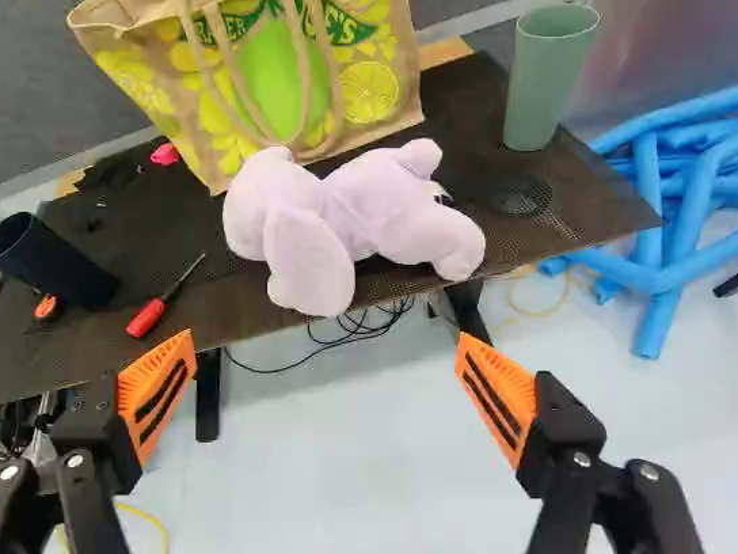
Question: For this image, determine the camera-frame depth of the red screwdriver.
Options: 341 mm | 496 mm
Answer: 496 mm

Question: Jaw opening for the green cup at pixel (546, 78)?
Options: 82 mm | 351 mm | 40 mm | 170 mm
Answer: 82 mm

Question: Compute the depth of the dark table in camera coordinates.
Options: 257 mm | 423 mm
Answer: 423 mm

